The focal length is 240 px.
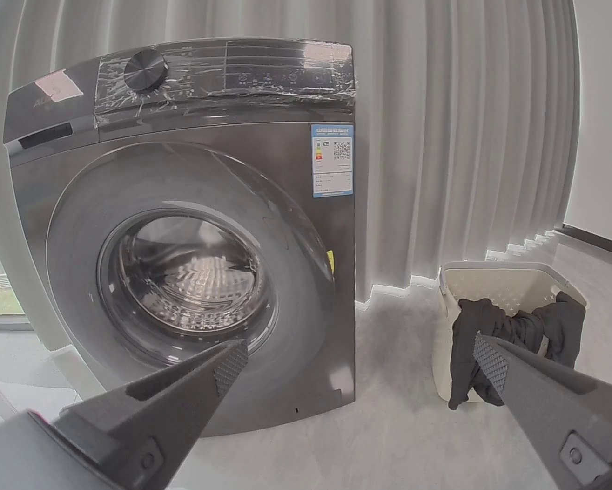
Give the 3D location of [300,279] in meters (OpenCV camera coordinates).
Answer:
(-0.009, 0.053, 0.381)

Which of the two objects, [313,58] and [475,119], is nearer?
[313,58]

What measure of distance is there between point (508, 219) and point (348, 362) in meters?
1.342

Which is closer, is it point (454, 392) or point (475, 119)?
point (454, 392)

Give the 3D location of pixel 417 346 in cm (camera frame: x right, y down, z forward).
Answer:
(38.7, 37.7, 78.3)

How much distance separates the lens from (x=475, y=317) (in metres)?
0.396

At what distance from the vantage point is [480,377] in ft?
1.317

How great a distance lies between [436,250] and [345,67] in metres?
0.983

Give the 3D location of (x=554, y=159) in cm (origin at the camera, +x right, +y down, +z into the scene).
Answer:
(176.9, -59.4, 109.1)

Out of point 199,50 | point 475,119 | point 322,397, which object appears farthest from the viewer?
point 475,119

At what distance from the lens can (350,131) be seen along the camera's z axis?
339 millimetres

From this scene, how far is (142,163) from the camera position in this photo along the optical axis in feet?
0.910

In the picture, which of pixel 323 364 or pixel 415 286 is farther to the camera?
pixel 415 286

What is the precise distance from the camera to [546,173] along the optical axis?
108.5 cm

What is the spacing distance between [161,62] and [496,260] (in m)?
1.715

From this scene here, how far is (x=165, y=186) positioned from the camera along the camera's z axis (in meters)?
0.294

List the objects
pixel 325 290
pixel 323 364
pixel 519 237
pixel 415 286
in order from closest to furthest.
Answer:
pixel 325 290 < pixel 323 364 < pixel 415 286 < pixel 519 237

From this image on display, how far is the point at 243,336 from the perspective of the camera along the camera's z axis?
0.476 metres

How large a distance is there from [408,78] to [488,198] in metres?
0.781

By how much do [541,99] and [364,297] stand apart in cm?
159.3

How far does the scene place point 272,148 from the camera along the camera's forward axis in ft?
1.073

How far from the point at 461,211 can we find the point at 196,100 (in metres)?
1.181

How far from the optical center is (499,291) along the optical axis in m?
0.605
